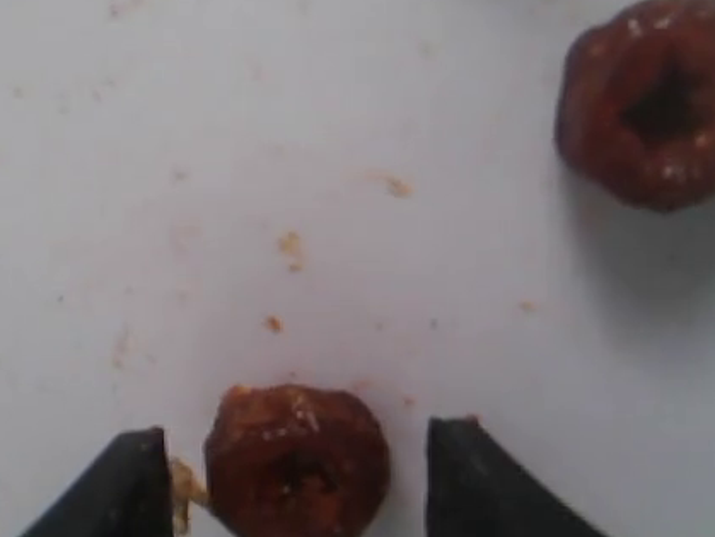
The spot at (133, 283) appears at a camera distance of 5.3 in.
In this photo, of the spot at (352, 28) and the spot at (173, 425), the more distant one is the spot at (173, 425).
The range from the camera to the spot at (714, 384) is 5.0 in.
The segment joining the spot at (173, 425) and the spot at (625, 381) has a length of 2.9 in.
